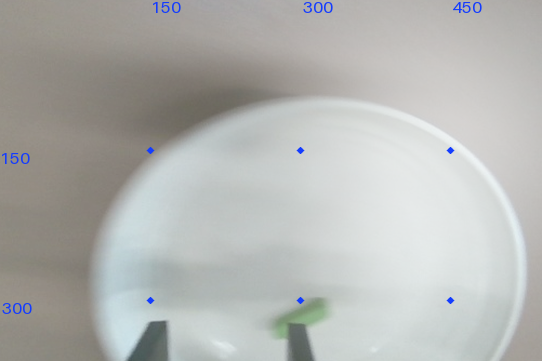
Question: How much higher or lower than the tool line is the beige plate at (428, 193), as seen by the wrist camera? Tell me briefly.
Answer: Around 5.6 cm up, I think.

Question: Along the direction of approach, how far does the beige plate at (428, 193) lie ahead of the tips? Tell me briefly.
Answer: Roughly 4.0 cm ahead of the tips.

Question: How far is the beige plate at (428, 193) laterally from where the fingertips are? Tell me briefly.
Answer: Just about 9.2 cm right.

